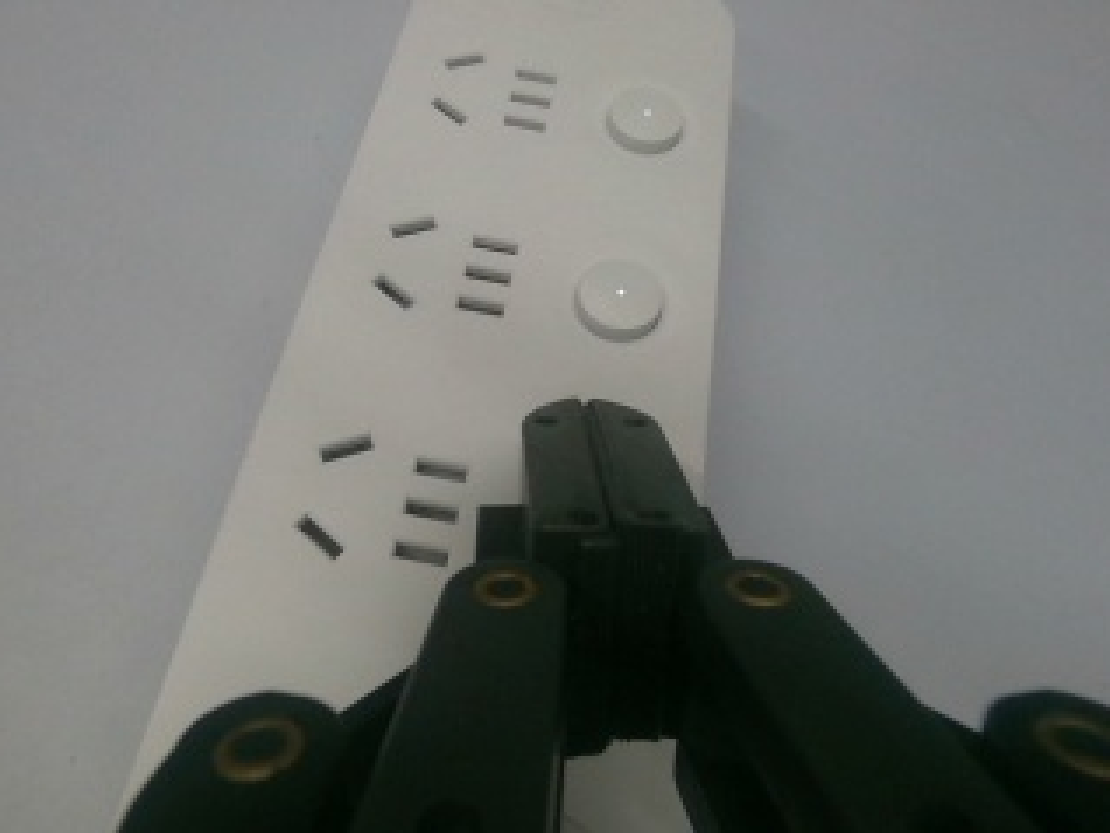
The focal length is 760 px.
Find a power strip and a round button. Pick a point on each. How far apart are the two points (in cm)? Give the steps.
Power strip: at (512, 288), depth ≈ 12.4 cm
Round button: at (621, 295), depth ≈ 12.4 cm
Gap across the image ≈ 1.8 cm
Depth gap = 12.4 - 12.4 = 0.0 cm
Total distance = √(gap across the image² + depth gap²) = √(1.8² + 0.0²) = 1.8 cm
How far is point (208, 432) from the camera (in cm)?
14.2
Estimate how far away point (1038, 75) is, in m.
0.21
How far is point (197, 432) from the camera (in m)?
0.14
